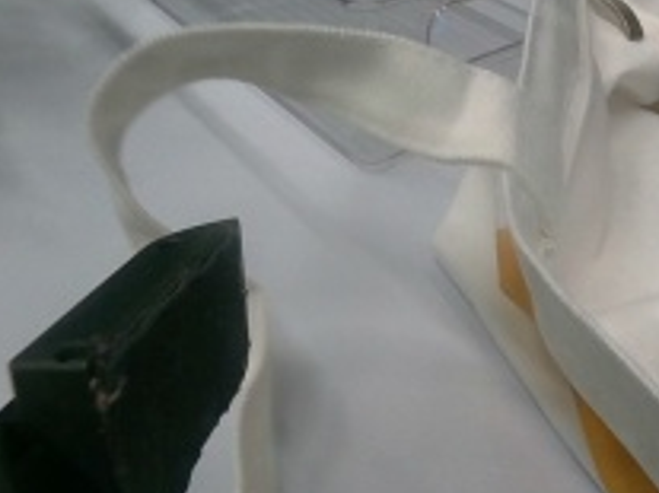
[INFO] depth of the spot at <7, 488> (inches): 2.4
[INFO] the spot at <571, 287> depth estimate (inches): 7.0
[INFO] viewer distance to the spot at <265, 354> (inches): 9.2
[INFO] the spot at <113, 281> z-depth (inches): 3.2
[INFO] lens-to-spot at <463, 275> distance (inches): 9.5
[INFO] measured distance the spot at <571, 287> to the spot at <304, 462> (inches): 3.6
